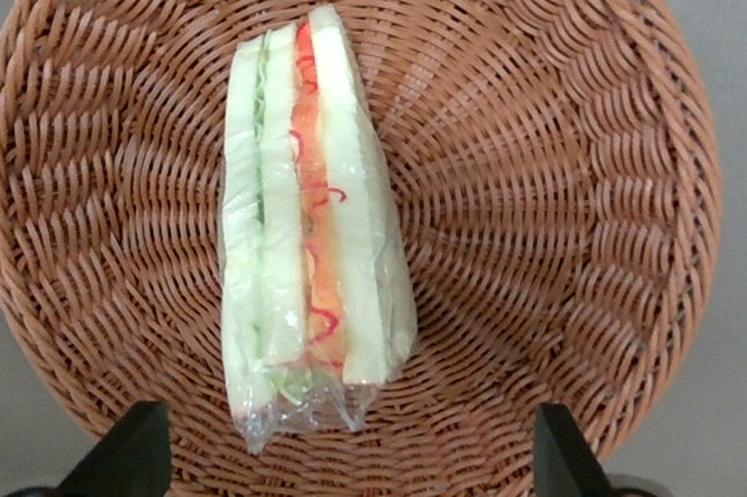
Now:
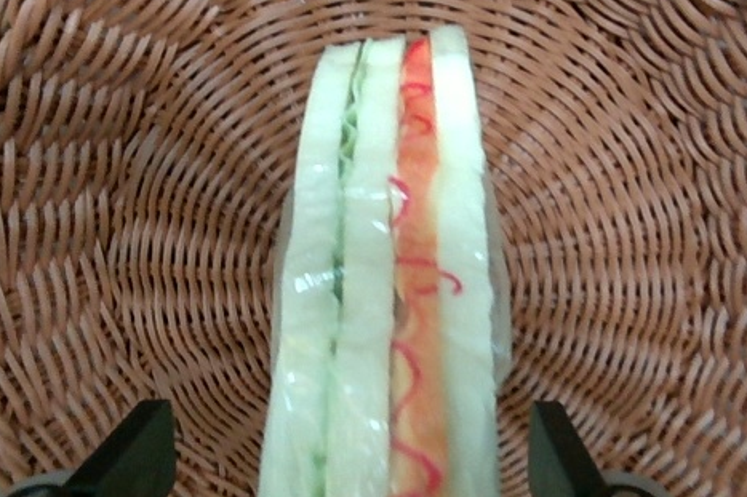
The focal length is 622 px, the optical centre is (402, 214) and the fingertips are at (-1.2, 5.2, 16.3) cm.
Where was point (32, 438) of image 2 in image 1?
[96, 386]
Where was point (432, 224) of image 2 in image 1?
[321, 156]
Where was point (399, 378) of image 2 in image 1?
[305, 264]
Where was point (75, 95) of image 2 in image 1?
[65, 123]
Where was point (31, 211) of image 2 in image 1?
[54, 219]
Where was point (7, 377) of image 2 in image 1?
[66, 345]
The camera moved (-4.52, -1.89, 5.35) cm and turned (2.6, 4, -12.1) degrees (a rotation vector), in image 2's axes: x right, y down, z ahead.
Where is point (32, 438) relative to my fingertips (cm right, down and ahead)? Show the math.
Match in image 1: (96, 386)
Lens distortion: small
Without the rotation = (96, 386) rotated by (-2.6, -4, 12.1) degrees = (2, 347)
Disparity in y = 347 − 438 = -91 px
Pixels from centre = 347 − 214 = 133 px
Depth = (focal length × move down − pixels from centre × move ahead) / disparity = (622 × (-1.89) − 133 × 5.35) / (-91) = (-1175.58 − 711.55) / (-91) = -1887.13 / (-91) = 20.7 cm
Right of the camera ≈ -12.4 cm
Down from the camera ≈ 7.6 cm
Offset = (right, down, depth) − fingertips = (-12.4, 7.6, 20.7) − (-1.2, 5.2, 16.3) = (-11.2, 2.4, 4.4) cm
If I closed now, would that point be between the fingertips? no
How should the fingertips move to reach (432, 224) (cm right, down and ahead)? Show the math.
Match in image 1: (321, 156)
Lens distortion: small
Without the rotation = (321, 156) rotated by (-2.6, -4, 12.1) degrees = (288, 163)
Disparity in x = 288 − 432 = -144 px
Pixels from centre = 288 − 402 = -114 px
Depth = (focal length × move right − pixels from centre × move ahead) / disparity = (622 × (-4.52) − (-114) × 5.35) / (-144) = (-2811.44 − (-609.9)) / (-144) = -2201.54 / (-144) = 15.3 cm
Right of the camera = (x − centre x) × depth / focal length = (432 − 402) × 15.3 / 622 = 0.7 cm
Down from the camera = (y − centre y) × depth / focal length = (224 − 214) × 15.3 / 622 = 0.2 cm
Offset = (right, down, depth) − fingertips = (0.7, 0.2, 15.3) − (-1.2, 5.2, 16.3) = (1.9, -5.0, -1.0) cm
If I closed now, would that point be between the fingertips? no
